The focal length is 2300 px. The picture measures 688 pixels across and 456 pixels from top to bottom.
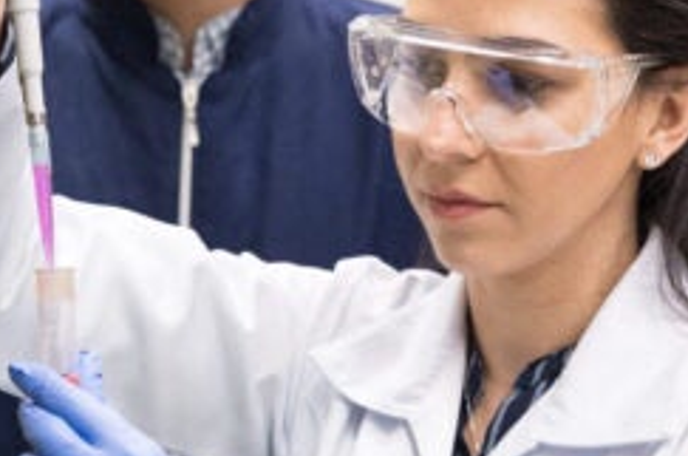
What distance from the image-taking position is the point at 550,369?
5.27ft

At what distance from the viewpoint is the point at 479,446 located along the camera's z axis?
5.24ft

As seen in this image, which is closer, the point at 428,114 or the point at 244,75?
the point at 428,114

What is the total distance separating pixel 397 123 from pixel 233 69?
48cm

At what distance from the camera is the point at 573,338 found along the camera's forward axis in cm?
161

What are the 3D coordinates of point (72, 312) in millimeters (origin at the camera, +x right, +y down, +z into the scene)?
(-172, 54, 1449)

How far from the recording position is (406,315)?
5.51 feet

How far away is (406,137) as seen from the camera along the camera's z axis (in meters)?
1.50

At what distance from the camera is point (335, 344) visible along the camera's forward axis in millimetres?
1674

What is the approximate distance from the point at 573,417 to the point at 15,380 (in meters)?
0.37

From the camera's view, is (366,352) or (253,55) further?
(253,55)

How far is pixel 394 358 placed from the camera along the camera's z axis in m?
1.64

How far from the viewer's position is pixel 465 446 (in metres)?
1.61

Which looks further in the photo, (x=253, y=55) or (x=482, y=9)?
(x=253, y=55)

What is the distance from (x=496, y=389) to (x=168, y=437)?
25cm

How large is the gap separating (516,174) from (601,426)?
6.9 inches

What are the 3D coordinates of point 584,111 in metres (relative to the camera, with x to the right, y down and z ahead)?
(0.15, -0.07, 1.48)

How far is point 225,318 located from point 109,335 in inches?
3.5

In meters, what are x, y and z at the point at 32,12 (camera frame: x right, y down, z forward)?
(-0.19, -0.13, 1.39)

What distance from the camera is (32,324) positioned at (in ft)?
5.21

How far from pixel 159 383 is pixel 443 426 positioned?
22 centimetres
